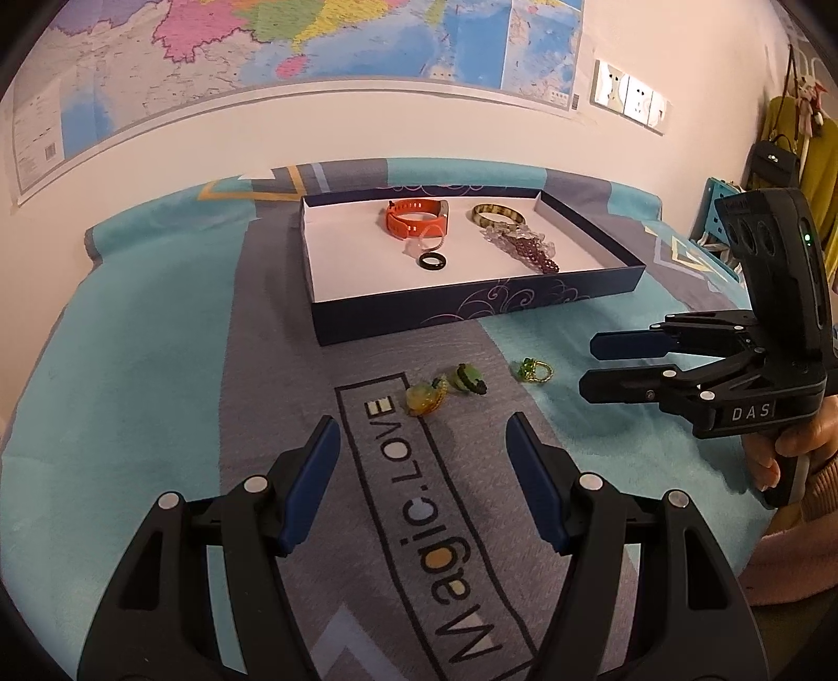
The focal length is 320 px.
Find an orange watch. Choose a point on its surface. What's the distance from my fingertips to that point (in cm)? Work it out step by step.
Where the fingertips would meet: at (421, 421), depth ≈ 13.1 cm
Orange watch: at (403, 228), depth ≈ 27.5 cm
Ahead = object depth - fingertip depth = 27.5 - 13.1 = 14.4 cm
Right of the fingertips ≈ -1.7 cm
Down from the fingertips ≈ -13.2 cm
Total distance = √(ahead² + right² + down²) = √(14.4² + (-1.7)² + (-13.2)²) = 19.6 cm
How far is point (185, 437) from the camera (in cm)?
12.9
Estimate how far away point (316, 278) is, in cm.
23.2
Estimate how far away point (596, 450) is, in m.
0.148
